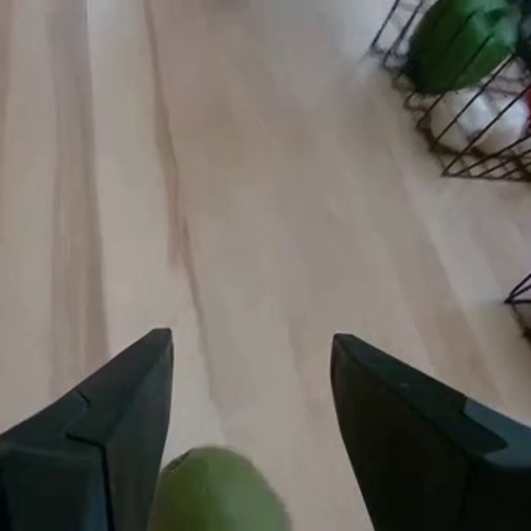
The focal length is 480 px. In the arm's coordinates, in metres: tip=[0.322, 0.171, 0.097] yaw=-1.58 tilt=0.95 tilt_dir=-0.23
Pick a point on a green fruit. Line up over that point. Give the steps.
Green fruit: pixel (214, 496)
Spot straight below the gripper: (158, 449)
Error right in the image: about 0.012 m
Error up in the image: about -0.022 m
Image right, in the arm's axes = (cos(yaw), sin(yaw)) = (cos(-1.58), sin(-1.58)) = (-0.009, -1.000)
Image up, in the arm's axes = (-sin(yaw), cos(yaw)) = (1.000, -0.009)
Move = error right * image right + error up * image up = 0.012 * (-0.009, -1.000) + (-0.022) * (1.000, -0.009) = (-0.022, -0.012) m
New position = tip + move = (0.322, 0.171) + (-0.022, -0.012) = (0.300, 0.159) m
Length of the move = sqrt((-0.022)^2 + (-0.012)^2) = 0.025 m
Lined up before the move (within 0.02 m)? 0.025 >= 0.02, so no
